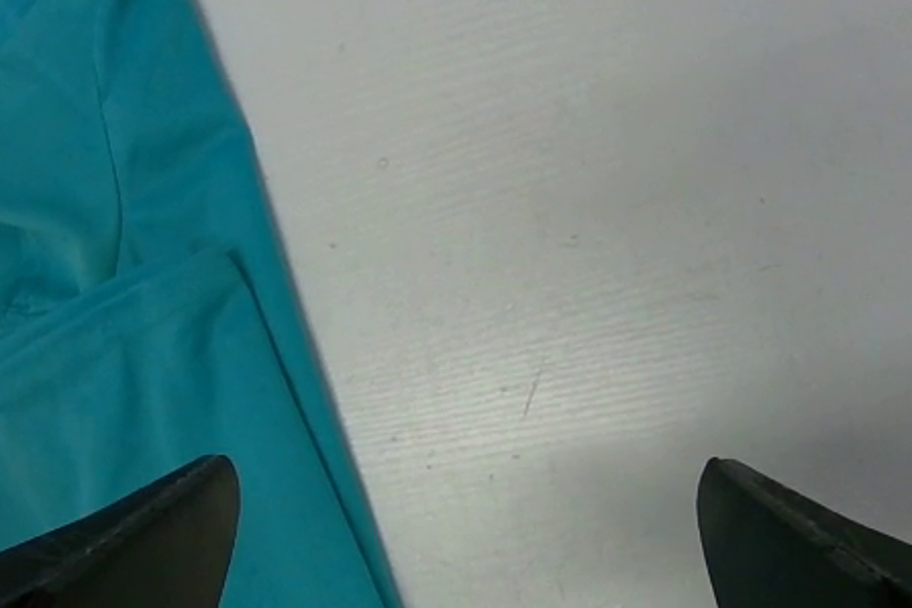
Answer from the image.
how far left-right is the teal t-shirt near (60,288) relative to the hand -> 17.5 cm to the left
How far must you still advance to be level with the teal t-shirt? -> 16.9 cm
